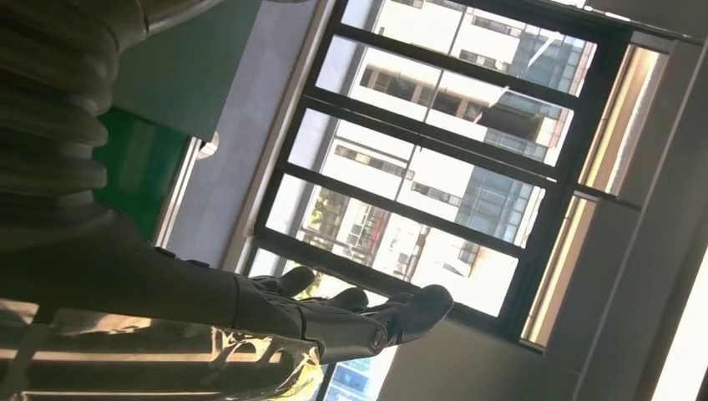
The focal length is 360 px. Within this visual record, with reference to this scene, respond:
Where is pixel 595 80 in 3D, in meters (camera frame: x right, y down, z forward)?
(1.805, -0.927, 2.644)

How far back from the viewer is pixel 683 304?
234.8 cm

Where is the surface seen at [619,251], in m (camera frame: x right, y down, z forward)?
(1.877, 0.322, 2.509)

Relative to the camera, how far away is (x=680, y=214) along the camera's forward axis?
2428 millimetres

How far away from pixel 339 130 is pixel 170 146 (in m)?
2.315

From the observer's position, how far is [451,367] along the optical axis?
243.8 cm

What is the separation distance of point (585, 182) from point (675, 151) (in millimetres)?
607

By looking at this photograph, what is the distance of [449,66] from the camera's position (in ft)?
9.349

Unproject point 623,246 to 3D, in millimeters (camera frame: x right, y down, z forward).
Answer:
(1909, 293, 2511)

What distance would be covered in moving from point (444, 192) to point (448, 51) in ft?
3.725

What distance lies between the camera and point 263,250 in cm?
282.9

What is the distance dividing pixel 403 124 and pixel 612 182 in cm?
157.0

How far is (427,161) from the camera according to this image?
9.297 ft

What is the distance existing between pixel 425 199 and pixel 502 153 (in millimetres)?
674

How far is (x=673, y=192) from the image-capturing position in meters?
2.455

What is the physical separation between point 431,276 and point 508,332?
65.4 cm

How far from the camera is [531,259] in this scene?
2.596 metres

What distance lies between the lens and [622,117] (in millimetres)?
2616
